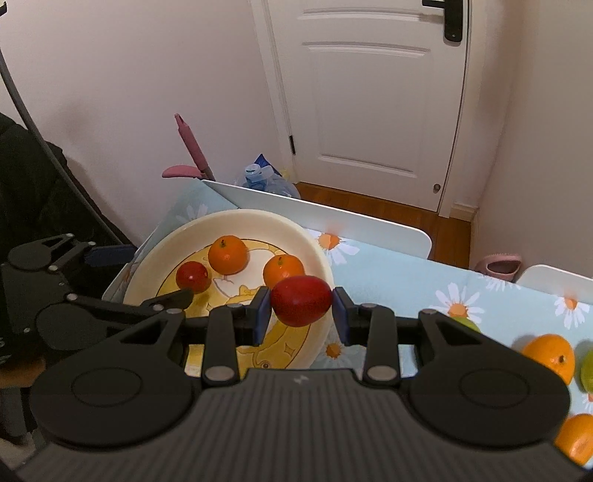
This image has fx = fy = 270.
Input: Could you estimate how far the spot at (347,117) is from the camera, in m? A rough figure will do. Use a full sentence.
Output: The spot at (347,117) sits 1.11 m from the camera.
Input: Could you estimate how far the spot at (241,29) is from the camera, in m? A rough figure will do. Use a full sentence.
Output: The spot at (241,29) sits 0.86 m from the camera.
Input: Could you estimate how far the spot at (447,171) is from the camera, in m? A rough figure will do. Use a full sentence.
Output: The spot at (447,171) sits 1.06 m from the camera.
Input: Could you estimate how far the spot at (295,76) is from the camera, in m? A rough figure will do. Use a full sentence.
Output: The spot at (295,76) sits 1.06 m from the camera.
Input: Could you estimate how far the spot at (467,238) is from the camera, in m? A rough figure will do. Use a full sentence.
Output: The spot at (467,238) sits 1.13 m from the camera.
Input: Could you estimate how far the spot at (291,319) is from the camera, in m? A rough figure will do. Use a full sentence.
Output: The spot at (291,319) sits 0.13 m from the camera.
